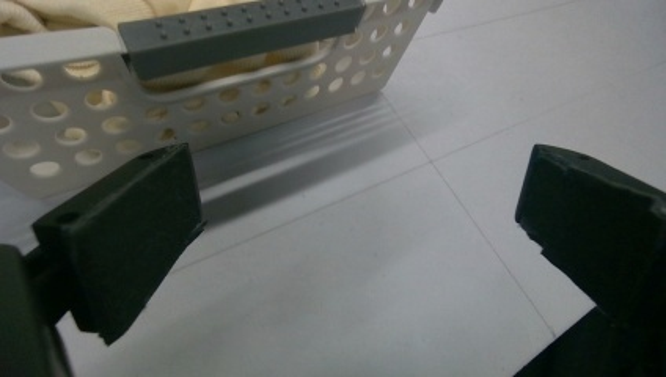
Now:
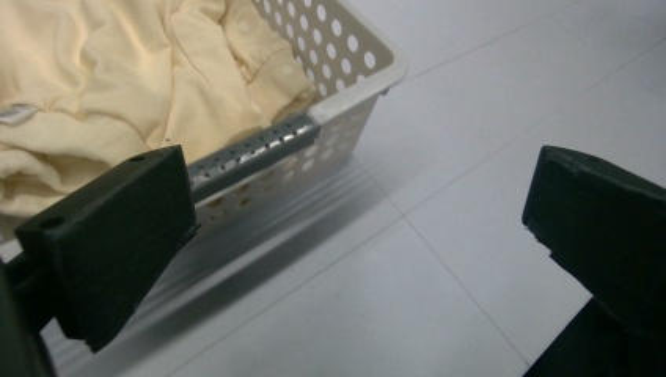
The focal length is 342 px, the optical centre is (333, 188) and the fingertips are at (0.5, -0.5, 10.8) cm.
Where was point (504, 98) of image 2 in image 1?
[551, 65]
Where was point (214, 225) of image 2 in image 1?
[224, 131]
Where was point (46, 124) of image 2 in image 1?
out of view
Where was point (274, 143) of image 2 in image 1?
[296, 13]
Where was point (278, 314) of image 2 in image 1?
[282, 239]
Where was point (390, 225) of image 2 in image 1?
[415, 169]
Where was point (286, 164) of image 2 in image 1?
[314, 70]
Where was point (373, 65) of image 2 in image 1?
out of view
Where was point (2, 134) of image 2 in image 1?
out of view
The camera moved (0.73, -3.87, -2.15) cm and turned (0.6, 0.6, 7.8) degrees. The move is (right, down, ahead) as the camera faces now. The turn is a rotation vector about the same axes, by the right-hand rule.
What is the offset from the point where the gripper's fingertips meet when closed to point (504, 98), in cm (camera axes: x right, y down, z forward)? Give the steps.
Match in image 1: (551, 65)
Lens distortion: small
Corrected for the turn = (551, 65) rotated by (-0.6, -0.6, -7.8) degrees = (527, 42)
Parallax in y = 42 − 98 = -56 px
Pixels from centre = 42 − 188 = -146 px
Depth = (focal length × move down − pixels from centre × move ahead) / parallax = (342 × (-3.87) − (-146) × (-2.15)) / (-56) = (-1323.54 − 313.9) / (-56) = -1637.44 / (-56) = 29.2 cm
Right of the camera ≈ 14.8 cm
Down from the camera ≈ -7.8 cm
From the fingertips = (right, down, depth) − fingertips = (14.8, -7.8, 29.2) − (0.5, -0.5, 10.8) = (14.3, -7.3, 18.4) cm
Between the fingers? no
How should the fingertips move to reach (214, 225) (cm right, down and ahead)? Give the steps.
Match in image 1: (224, 131)
Lens distortion: small
Corrected for the turn = (224, 131) rotated by (-0.6, -0.6, -7.8) degrees = (214, 150)
Parallax in y = 150 − 225 = -75 px
Pixels from centre = 150 − 188 = -38 px
Depth = (focal length × move down − pixels from centre × move ahead) / parallax = (342 × (-3.87) − (-38) × (-2.15)) / (-75) = (-1323.54 − 81.7) / (-75) = -1405.24 / (-75) = 18.7 cm
Right of the camera = (x − centre x) × depth / focal length = (214 − 333) × 18.7 / 342 = -6.5 cm
Down from the camera = (y − centre y) × depth / focal length = (225 − 188) × 18.7 / 342 = 2.0 cm
From the fingertips = (right, down, depth) − fingertips = (-6.5, 2.0, 18.7) − (0.5, -0.5, 10.8) = (-7.0, 2.5, 7.9) cm
Between the fingers? no
